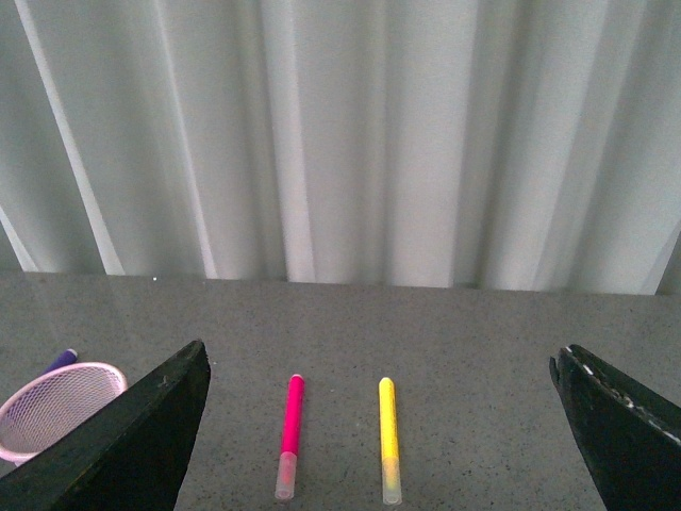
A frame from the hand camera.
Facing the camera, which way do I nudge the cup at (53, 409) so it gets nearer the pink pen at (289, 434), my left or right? left
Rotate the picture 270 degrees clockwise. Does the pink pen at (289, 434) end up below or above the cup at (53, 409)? above
